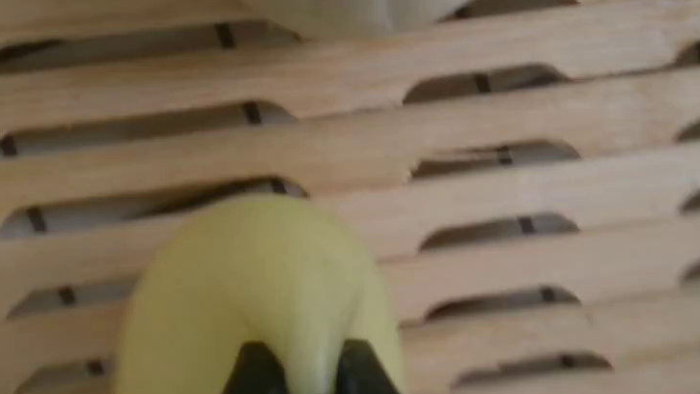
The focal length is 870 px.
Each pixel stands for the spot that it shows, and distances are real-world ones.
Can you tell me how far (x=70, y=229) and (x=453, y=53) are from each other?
7.5 cm

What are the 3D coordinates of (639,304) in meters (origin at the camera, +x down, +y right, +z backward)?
(0.020, 0.054, -0.171)

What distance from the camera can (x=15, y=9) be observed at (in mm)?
140

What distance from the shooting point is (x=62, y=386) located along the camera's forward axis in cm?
15.2

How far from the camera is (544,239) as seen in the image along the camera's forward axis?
16.5 centimetres

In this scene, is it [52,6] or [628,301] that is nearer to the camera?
[52,6]

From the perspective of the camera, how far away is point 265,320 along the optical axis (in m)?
0.111

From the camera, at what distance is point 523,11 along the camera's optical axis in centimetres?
16.1

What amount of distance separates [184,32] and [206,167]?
0.94 inches

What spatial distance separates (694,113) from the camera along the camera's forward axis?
0.168 metres

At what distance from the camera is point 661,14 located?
16.4 cm

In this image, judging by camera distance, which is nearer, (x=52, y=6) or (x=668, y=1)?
(x=52, y=6)

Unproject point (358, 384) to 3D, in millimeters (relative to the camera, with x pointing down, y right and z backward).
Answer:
(22, 1, -102)

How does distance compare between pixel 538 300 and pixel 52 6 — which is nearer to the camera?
pixel 52 6

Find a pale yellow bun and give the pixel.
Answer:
[231,286]

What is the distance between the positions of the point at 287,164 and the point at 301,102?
0.011 meters

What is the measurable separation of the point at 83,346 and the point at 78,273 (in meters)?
0.013

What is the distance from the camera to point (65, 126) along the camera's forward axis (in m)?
0.147
